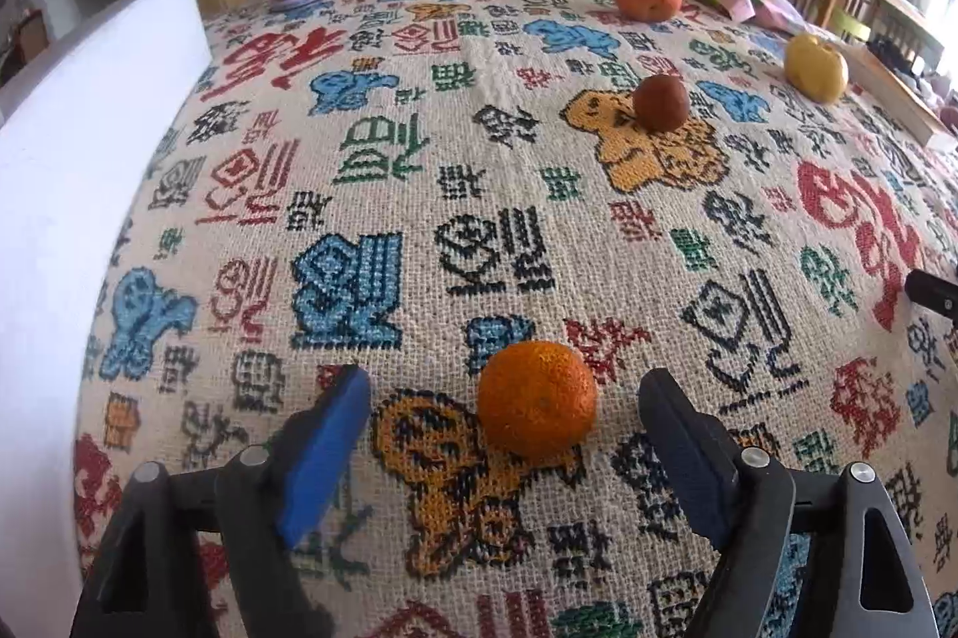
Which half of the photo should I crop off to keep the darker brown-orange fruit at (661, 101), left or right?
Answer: left
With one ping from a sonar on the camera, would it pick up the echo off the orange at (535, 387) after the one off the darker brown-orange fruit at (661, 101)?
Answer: no
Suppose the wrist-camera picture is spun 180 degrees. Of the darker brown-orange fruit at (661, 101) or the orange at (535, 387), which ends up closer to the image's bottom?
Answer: the darker brown-orange fruit
